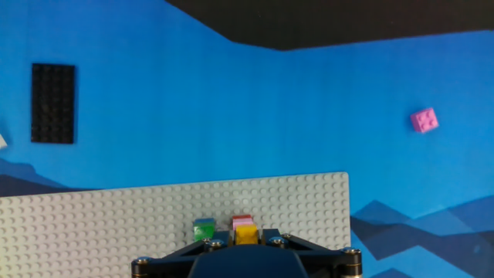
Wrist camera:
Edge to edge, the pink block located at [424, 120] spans 19 mm.
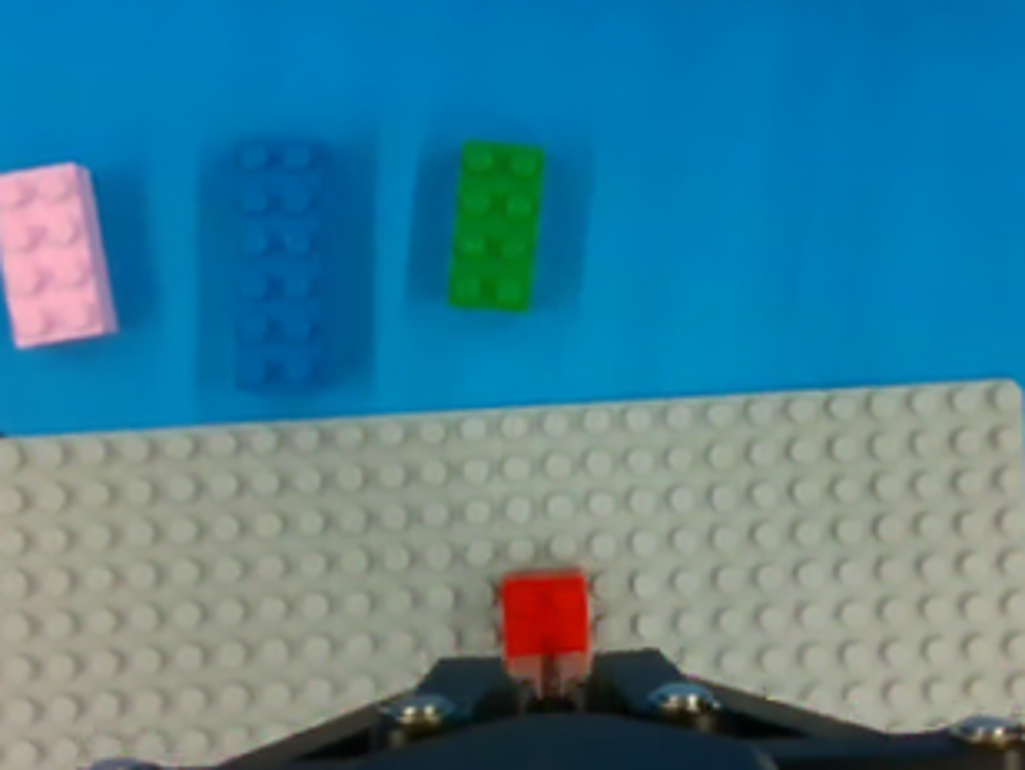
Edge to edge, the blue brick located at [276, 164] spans 17 mm.
